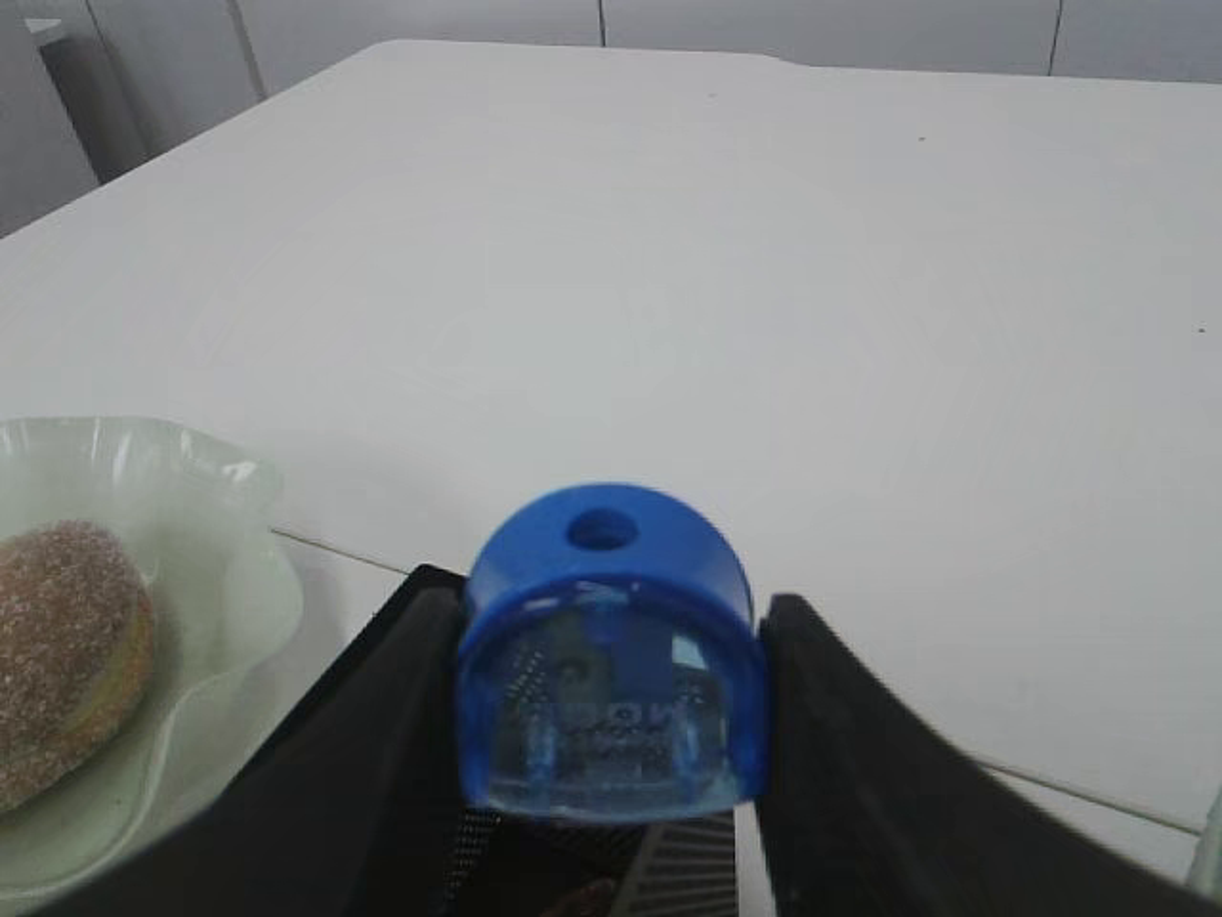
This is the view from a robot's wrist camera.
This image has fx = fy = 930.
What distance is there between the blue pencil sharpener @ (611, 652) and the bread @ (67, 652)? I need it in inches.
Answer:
Roughly 9.7 in.
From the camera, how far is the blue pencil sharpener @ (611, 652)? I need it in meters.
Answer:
Roughly 0.100 m from the viewpoint.
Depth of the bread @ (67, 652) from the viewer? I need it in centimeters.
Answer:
Close to 28.0 cm.
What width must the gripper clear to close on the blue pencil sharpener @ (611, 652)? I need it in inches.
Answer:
Roughly 1.3 in.
